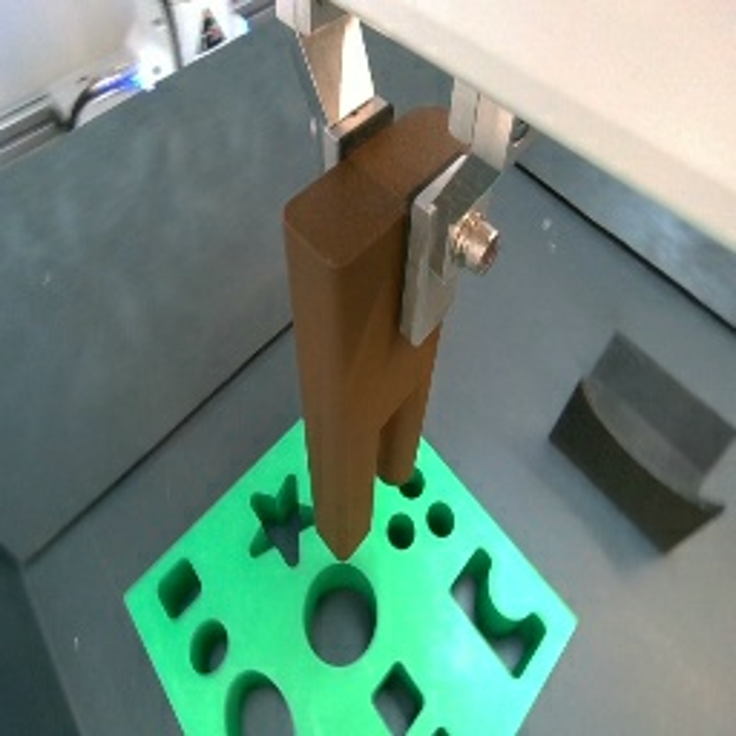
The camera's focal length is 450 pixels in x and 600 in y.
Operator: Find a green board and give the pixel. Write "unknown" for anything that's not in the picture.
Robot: (237, 570)
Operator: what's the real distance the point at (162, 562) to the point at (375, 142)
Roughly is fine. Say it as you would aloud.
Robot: twelve inches
